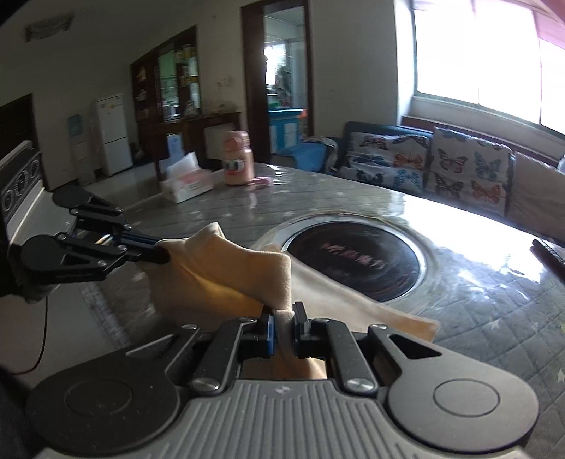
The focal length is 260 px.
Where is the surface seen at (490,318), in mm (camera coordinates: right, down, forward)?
(294, 104, 273)

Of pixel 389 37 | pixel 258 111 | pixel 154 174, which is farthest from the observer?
pixel 154 174

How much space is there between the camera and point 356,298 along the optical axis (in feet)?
1.05

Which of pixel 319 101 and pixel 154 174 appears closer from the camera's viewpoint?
pixel 319 101

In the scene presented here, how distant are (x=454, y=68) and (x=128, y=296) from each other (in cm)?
304.2

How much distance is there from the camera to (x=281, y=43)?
3474mm

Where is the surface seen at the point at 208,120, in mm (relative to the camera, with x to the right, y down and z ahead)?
(-788, -1328, 2509)

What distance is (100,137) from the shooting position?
3460 millimetres

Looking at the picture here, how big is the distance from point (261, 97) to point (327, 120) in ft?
3.27

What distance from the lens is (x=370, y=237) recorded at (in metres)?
0.48

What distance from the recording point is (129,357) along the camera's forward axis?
6.0 cm

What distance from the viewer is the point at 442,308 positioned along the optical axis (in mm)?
305

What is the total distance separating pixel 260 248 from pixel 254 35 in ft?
9.64

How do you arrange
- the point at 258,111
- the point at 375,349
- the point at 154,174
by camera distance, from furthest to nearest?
the point at 154,174 → the point at 258,111 → the point at 375,349

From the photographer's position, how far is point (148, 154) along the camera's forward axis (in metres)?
4.29

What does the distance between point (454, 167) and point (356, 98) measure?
3.298 feet

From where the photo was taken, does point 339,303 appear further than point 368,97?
No

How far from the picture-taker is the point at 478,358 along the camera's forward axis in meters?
0.23

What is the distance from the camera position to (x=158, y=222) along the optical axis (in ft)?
1.85

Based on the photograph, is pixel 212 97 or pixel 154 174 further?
pixel 154 174

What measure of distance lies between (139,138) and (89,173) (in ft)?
3.83

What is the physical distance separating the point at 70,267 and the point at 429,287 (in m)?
0.43

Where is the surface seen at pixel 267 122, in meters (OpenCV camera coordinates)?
(-0.172, -1.453, 2.890)
